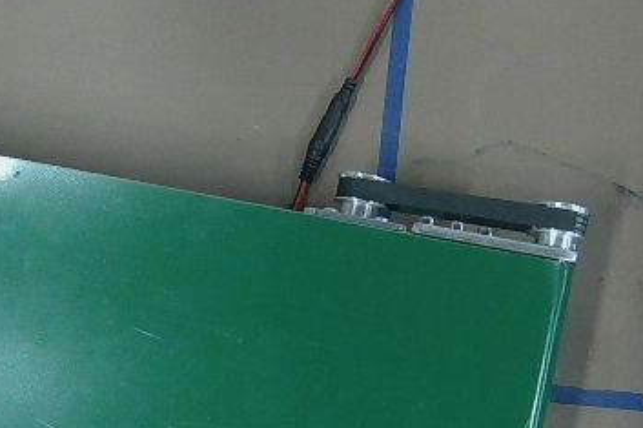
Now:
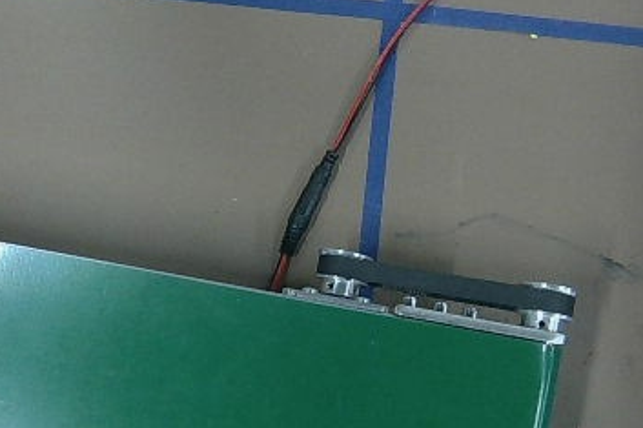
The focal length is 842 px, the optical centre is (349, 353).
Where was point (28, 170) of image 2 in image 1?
[54, 97]
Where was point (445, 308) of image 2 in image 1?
[461, 227]
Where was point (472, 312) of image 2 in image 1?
[488, 231]
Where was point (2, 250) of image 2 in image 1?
[33, 169]
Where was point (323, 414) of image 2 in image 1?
[342, 328]
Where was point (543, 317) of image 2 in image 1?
[557, 235]
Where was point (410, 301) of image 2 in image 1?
[428, 220]
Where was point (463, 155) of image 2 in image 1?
[479, 83]
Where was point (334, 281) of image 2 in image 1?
[353, 203]
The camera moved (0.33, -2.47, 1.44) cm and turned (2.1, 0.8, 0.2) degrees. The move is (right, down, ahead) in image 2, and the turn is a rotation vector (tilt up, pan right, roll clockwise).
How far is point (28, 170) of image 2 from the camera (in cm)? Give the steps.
Same point in image 1: (54, 97)
Lens distortion: small
Corrected for the turn = (54, 97) rotated by (-2.1, -0.8, -0.2) degrees = (43, 130)
Parallax in y = 130 - 170 = -40 px
Pixels from centre = 130 - 353 = -223 px
Depth = (focal length * move down - pixels from centre * move ahead) / parallax = (842 * (-2.47) - (-223) * 1.44) / (-40) = (-2079.74 - (-321.12)) / (-40) = -1758.62 / (-40) = 44.0 cm
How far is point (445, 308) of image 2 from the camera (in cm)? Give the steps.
Same point in image 1: (461, 227)
Lens distortion: small
Corrected for the turn = (461, 227) rotated by (-2.1, -0.8, -0.2) degrees = (448, 258)
Parallax in y = 258 - 308 = -50 px
Pixels from centre = 258 - 353 = -95 px
Depth = (focal length * move down - pixels from centre * move ahead) / parallax = (842 * (-2.47) - (-95) * 1.44) / (-50) = (-2079.74 - (-136.8)) / (-50) = -1942.94 / (-50) = 38.9 cm
